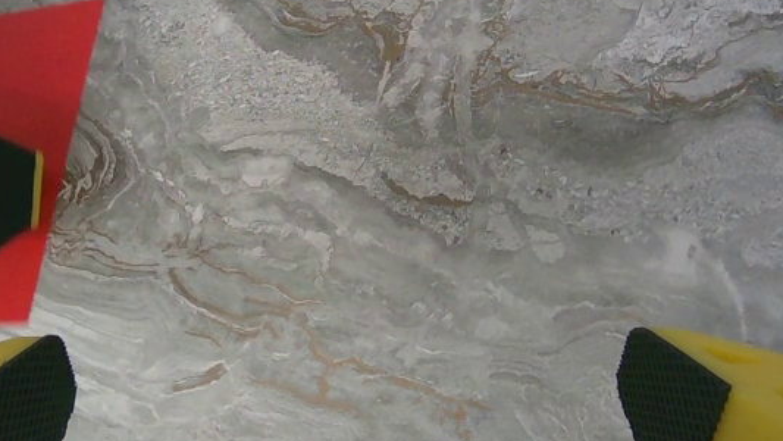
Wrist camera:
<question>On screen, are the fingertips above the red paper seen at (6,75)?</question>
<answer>No</answer>
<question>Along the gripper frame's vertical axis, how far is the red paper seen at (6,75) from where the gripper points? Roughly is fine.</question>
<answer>Down 4 cm</answer>
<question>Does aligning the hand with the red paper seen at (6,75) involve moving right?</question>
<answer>No</answer>
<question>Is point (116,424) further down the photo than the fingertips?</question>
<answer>Yes</answer>
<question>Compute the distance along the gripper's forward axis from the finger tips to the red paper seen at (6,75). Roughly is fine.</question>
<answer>25 cm</answer>
